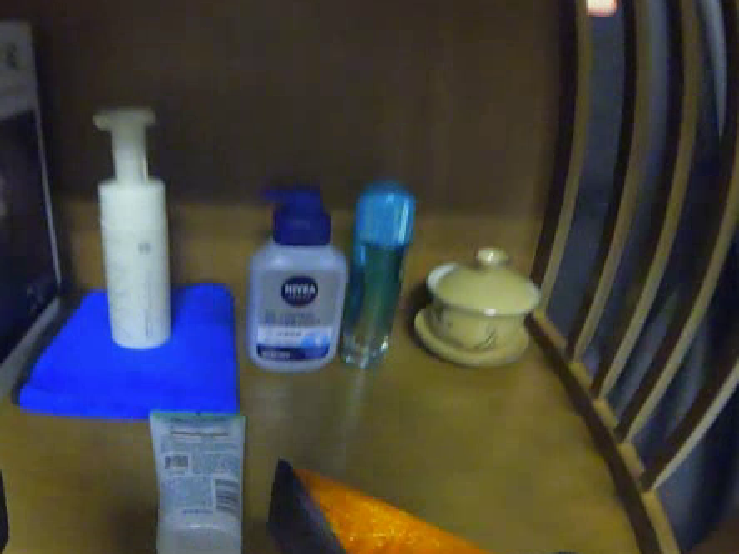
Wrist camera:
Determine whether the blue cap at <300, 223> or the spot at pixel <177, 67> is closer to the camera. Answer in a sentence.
The blue cap at <300, 223> is in front.
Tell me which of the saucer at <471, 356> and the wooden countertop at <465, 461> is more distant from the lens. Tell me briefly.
the saucer
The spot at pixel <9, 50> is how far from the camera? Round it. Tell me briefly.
Somewhere near 26 cm.
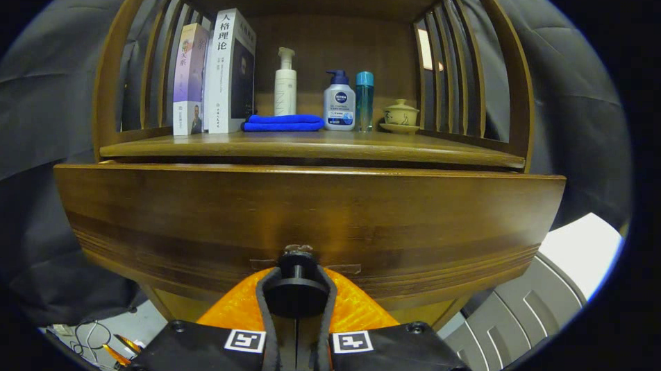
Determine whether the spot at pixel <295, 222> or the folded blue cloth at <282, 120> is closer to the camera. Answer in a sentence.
The spot at pixel <295, 222> is in front.
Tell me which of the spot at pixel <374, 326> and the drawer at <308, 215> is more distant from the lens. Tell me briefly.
the drawer at <308, 215>
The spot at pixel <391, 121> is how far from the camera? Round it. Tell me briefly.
Somewhere near 44 cm.
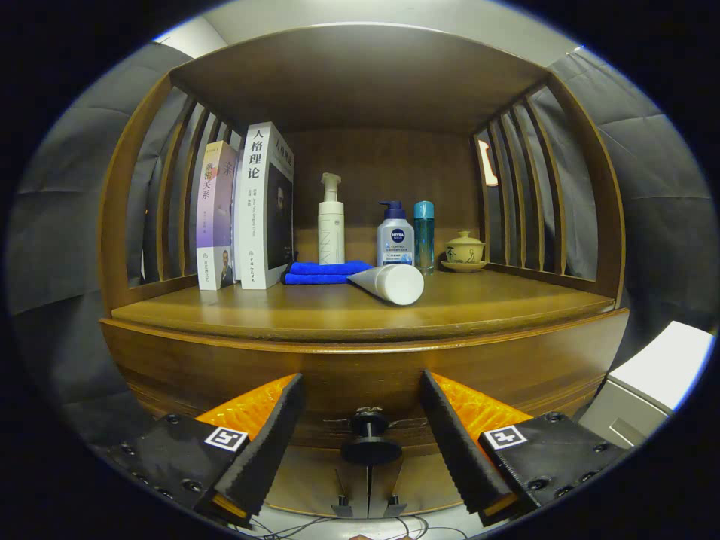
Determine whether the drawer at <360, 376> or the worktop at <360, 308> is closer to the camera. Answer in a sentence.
The drawer is in front.
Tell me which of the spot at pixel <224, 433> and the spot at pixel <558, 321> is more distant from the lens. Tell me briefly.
the spot at pixel <558, 321>
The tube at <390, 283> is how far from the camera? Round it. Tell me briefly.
Somewhere near 20 cm.
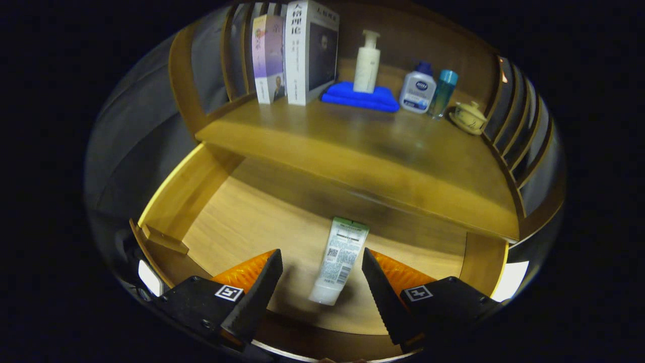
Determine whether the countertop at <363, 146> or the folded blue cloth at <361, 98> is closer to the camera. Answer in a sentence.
The countertop is in front.
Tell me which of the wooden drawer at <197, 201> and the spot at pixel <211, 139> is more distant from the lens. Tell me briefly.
the wooden drawer at <197, 201>
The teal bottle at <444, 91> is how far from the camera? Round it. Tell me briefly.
Somewhere near 19 cm.
